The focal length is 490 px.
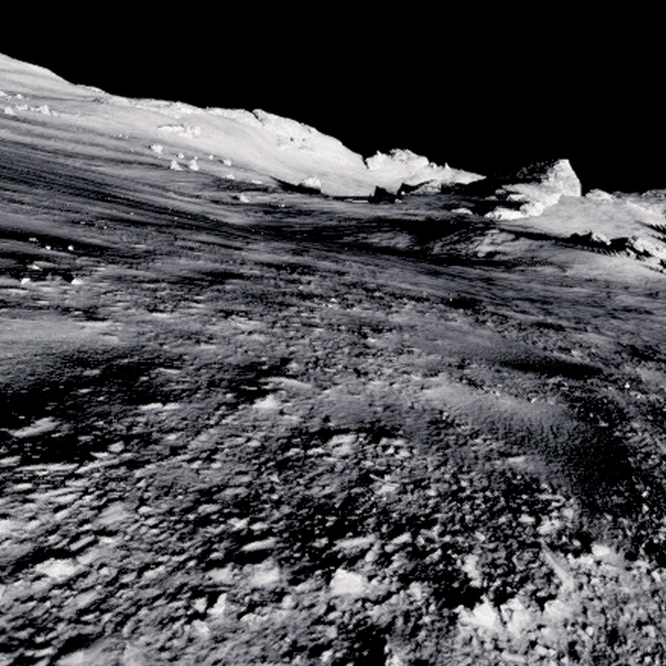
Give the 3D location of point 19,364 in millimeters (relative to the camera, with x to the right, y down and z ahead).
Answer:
(-1052, 97, 1770)

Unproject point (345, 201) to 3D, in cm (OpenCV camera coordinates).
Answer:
(160, -1472, 5325)

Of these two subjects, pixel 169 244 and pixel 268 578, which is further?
pixel 169 244

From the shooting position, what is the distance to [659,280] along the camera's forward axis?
2367 centimetres

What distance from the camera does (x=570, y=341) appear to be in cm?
499

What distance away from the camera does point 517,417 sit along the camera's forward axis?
2300mm

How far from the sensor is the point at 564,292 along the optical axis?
14.6 metres

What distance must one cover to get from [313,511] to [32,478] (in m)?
0.66

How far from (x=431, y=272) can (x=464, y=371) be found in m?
7.87

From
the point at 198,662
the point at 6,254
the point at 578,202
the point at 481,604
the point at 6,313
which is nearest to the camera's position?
the point at 198,662

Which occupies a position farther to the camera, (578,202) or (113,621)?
(578,202)

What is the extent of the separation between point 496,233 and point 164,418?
3126 cm

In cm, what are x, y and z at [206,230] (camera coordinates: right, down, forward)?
(-184, -153, 729)

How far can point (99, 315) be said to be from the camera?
7.94 ft

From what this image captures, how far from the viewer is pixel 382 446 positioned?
173 centimetres

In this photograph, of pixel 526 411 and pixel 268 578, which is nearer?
pixel 268 578

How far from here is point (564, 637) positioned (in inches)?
41.7

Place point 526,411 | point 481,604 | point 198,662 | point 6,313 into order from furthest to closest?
point 526,411
point 6,313
point 481,604
point 198,662

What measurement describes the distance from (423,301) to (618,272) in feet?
74.9

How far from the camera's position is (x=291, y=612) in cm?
100

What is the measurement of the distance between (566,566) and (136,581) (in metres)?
1.05

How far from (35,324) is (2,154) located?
116ft

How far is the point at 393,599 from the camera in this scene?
107 centimetres
